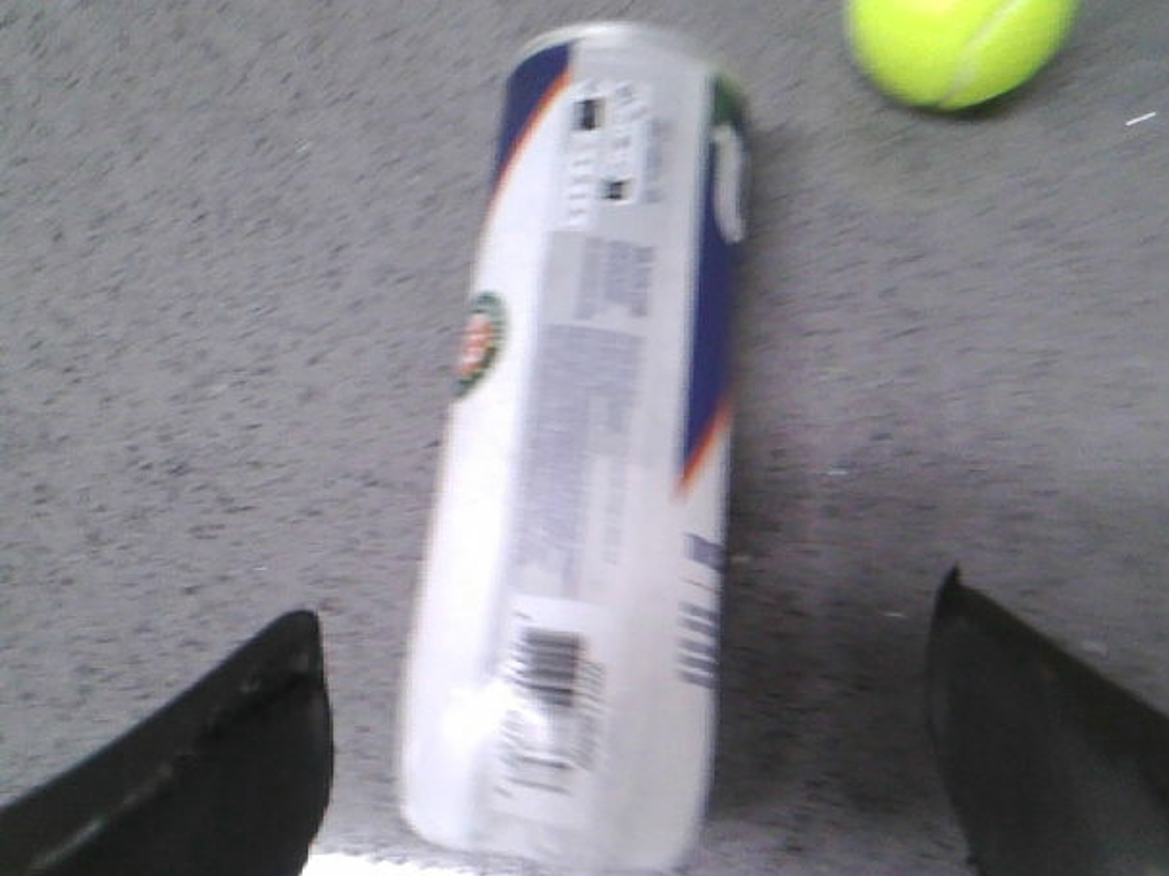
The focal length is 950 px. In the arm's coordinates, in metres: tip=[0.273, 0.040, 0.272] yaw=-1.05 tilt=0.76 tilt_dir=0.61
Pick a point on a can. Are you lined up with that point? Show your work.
Can: at (563, 647)
Where the gripper would land if lowered vertically: (674, 729)
Gap right in the image ≈ -0.022 m
Gap up in the image ≈ 0.015 m
Image right, in the arm's axes = (cos(yaw), sin(yaw)) = (cos(-1.05), sin(-1.05)) = (0.498, -0.867)
Image up, in the arm's axes = (-sin(yaw), cos(yaw)) = (0.867, 0.498)
Move = gap right · image right + gap up · image up = -0.022 · (0.498, -0.867) + 0.015 · (0.867, 0.498) = (0.002, 0.027) m
Goal = tip + move = (0.273, 0.040) + (0.002, 0.027) = (0.275, 0.067) m
Length of the move = √(0.002² + 0.027²) = 0.027 m
Lined up (within 0.02 m)? 0.027 ≥ 0.02, so no
